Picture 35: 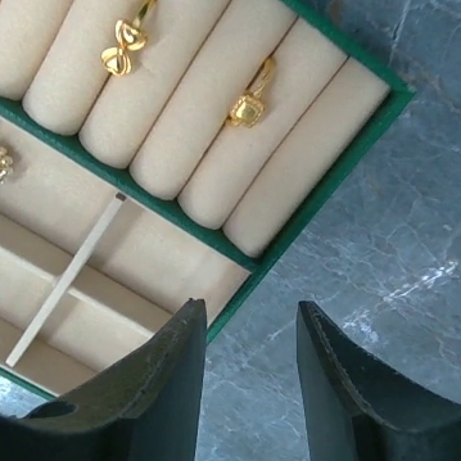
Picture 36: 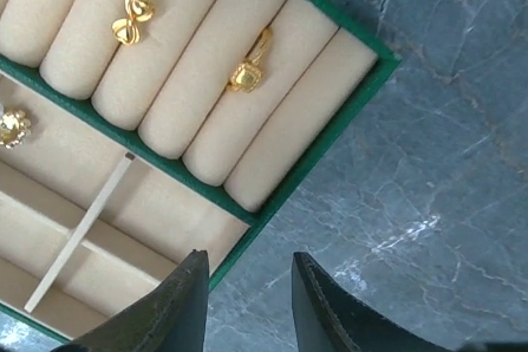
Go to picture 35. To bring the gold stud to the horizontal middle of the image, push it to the right.
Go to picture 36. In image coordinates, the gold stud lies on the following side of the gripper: left.
